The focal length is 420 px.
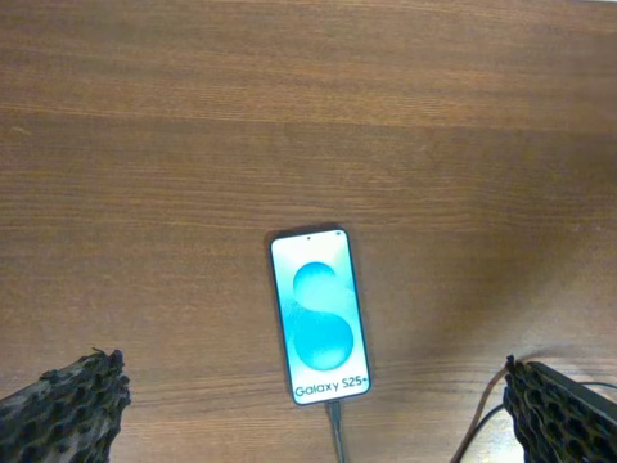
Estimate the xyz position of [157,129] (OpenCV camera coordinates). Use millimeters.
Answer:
(-141, -96, 397)

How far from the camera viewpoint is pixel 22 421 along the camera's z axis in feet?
0.234

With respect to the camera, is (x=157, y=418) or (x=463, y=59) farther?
(x=463, y=59)

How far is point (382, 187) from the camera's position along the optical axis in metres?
0.412

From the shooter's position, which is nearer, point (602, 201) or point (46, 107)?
point (46, 107)

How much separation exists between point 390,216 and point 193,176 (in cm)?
19.3

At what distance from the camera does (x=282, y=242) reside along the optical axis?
39.2 cm

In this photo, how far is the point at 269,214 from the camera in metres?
0.401

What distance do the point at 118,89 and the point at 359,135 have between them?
0.231m

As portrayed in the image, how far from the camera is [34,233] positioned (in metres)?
0.383

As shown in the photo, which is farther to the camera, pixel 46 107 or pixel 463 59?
pixel 463 59

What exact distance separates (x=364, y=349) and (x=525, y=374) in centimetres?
31.6

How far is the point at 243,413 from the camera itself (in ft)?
1.279

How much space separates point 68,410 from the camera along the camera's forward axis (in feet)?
0.280

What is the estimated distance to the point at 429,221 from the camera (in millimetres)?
414

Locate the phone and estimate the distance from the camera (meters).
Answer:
(320, 315), 0.393 meters

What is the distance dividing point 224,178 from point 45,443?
1.099 ft

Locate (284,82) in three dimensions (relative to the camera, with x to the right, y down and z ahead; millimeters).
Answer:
(-23, -145, 409)
